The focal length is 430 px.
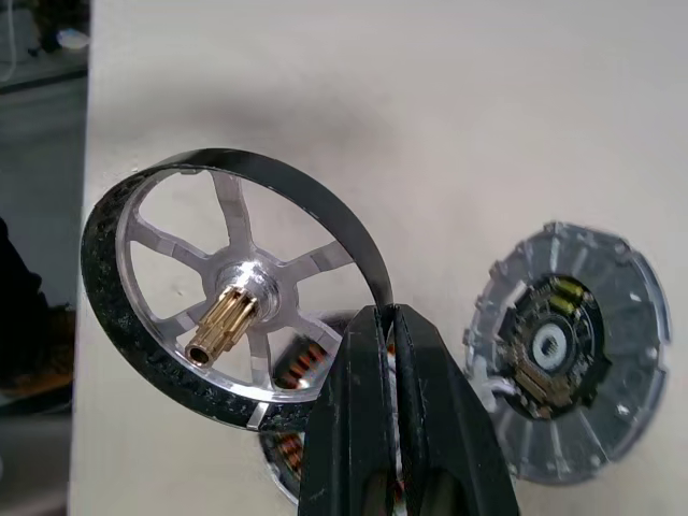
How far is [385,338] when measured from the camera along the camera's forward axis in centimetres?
9.4

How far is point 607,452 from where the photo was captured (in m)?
0.113

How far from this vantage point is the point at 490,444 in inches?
2.54

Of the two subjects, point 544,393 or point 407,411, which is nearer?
point 407,411

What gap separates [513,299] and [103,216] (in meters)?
0.148

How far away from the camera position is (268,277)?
10.7 centimetres

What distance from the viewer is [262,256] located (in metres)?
0.107

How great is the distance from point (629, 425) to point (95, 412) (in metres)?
0.217

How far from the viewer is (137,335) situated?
124 millimetres

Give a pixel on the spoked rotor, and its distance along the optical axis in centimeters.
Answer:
(214, 312), 10.1 centimeters

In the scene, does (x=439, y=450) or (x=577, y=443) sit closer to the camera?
(x=439, y=450)

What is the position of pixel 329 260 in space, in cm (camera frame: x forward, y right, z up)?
(10.1, -0.2, -0.1)

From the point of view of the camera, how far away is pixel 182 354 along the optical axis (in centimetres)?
12.6

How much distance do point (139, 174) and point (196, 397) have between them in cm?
6.8

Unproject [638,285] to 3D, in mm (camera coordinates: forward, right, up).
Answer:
(118, 86, -8)

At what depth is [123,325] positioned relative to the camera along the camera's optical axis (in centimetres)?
12.3

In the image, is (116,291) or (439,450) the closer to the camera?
(439,450)

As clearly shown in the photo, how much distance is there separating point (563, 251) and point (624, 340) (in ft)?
0.133
